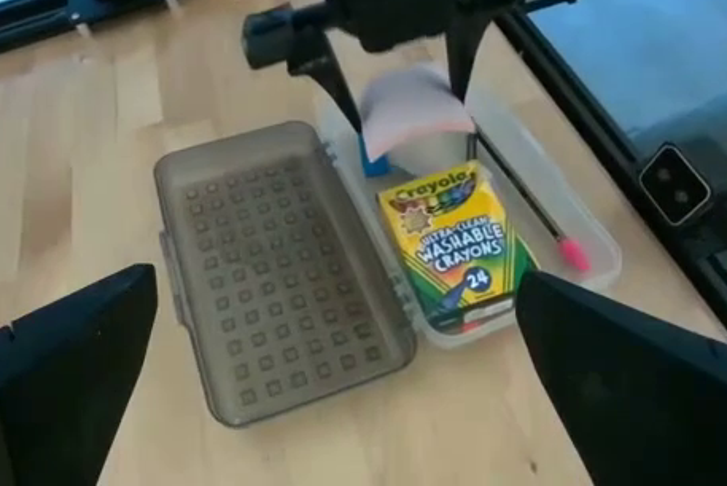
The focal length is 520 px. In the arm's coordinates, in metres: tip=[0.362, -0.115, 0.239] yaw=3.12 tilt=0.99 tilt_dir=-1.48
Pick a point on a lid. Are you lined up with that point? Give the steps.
Lid: pixel (291, 316)
Spot straight below the gripper: (378, 477)
Gap right in the image ≈ -0.049 m
Gap up in the image ≈ 0.100 m
Image right, in the arm's axes = (cos(yaw), sin(yaw)) = (cos(3.12), sin(3.12)) = (-1.000, 0.022)
Image up, in the arm's axes = (-sin(yaw), cos(yaw)) = (-0.022, -1.000)
Move = gap right · image right + gap up · image up = -0.049 · (-1.000, 0.022) + 0.100 · (-0.022, -1.000) = (0.047, -0.101) m
Target = tip + move = (0.362, -0.115) + (0.047, -0.101) = (0.409, -0.216) m
Distance to move = √(0.047² + (-0.101)²) = 0.111 m
Lined up (within 0.02 m)? 0.111 ≥ 0.02, so no
